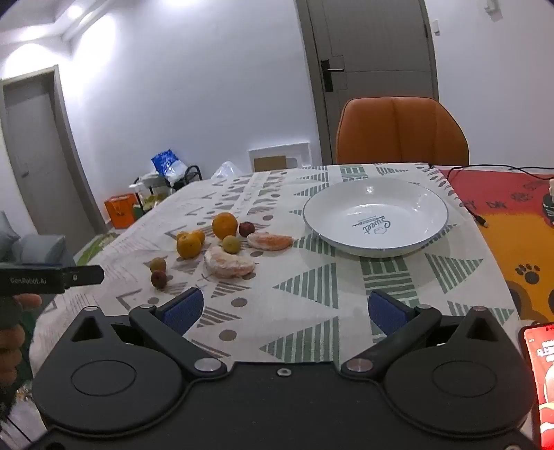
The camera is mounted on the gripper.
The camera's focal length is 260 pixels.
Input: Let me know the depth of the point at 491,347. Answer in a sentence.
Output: The point at 491,347 has a depth from the camera of 2.0 inches.
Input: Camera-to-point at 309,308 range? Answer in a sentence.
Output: The depth of the point at 309,308 is 10.1 inches.
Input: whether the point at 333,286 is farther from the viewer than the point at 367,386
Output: yes
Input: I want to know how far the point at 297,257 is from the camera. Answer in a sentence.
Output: The camera is separated from the point at 297,257 by 13.1 inches.
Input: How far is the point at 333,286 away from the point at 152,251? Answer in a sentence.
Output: The Euclidean distance from the point at 333,286 to the point at 152,251 measures 12.3 inches.
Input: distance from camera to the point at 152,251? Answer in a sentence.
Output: The camera is separated from the point at 152,251 by 16.1 inches.
